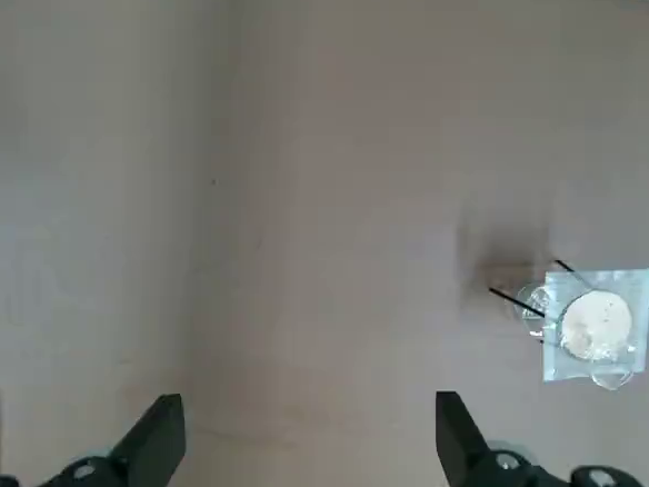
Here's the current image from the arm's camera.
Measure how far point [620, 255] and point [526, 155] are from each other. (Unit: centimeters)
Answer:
~20.3 centimetres
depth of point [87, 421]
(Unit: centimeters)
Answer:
59.2 centimetres.
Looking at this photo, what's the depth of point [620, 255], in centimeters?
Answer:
It's about 59.4 centimetres away.
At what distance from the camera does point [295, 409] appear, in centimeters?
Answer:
Close to 60.5 centimetres.
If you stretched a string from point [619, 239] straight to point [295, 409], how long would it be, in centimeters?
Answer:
approx 51.7 centimetres
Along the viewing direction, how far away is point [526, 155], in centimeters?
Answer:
Close to 56.9 centimetres.
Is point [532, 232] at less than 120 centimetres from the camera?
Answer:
Yes.
